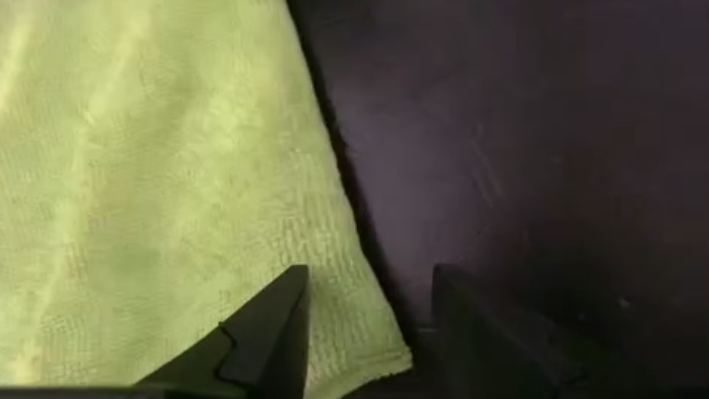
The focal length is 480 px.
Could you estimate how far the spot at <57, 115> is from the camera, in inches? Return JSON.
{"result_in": 5.8}
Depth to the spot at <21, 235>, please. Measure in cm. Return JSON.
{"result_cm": 14.7}
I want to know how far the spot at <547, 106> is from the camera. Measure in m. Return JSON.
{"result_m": 0.135}
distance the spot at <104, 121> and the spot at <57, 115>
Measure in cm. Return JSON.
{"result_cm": 2.2}
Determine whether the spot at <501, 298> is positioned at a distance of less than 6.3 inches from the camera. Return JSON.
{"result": true}
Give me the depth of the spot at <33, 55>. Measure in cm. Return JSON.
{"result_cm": 15.2}
